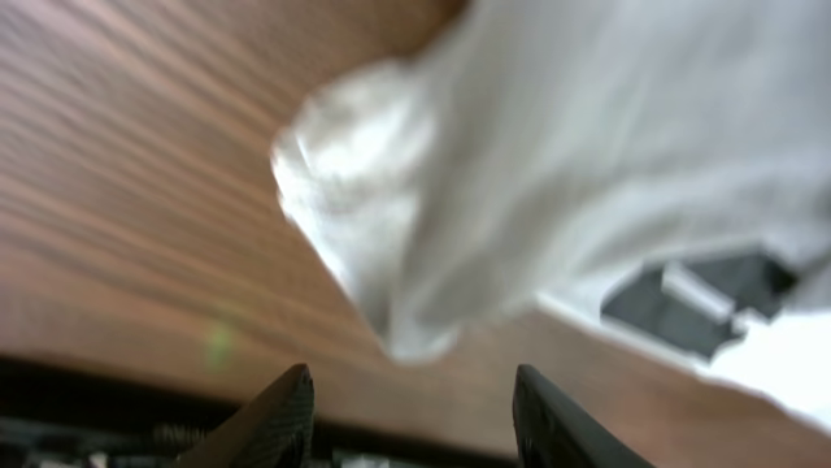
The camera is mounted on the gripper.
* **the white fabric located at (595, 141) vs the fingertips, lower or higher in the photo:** higher
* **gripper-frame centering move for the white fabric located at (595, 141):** 4.6 centimetres to the right, 4.7 centimetres up
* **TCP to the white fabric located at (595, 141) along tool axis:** 3.4 centimetres
